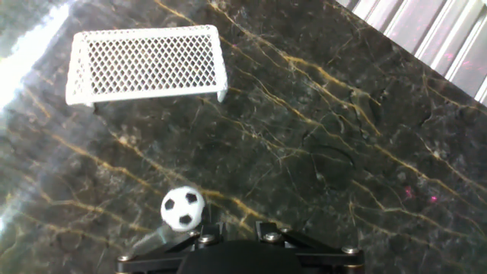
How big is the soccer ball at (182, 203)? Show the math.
Physical size ≈ 3.7 cm
Edges: (176, 231), (187, 186)
Size in the image = √((187 - 176)² + (231 - 186)²) = 46 px
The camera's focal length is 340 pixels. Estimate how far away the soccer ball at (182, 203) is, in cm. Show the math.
Distance = focal length × physical size / size in the image = 340 × 3.7 / 46 = 27.3 cm
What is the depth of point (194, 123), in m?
0.307
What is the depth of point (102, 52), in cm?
29.5
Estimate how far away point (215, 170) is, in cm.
30.8
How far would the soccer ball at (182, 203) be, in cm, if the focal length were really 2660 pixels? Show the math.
Distance = focal length × physical size / size in the image = 2660 × 3.7 / 46 = 214.0 cm
